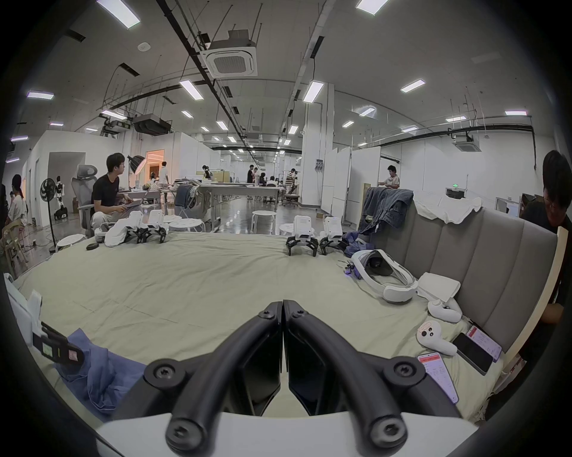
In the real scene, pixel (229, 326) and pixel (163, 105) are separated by 844 cm, point to point.
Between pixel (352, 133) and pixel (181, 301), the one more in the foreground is pixel (181, 301).
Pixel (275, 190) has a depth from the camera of 236 cm.
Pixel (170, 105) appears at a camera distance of 475 cm.
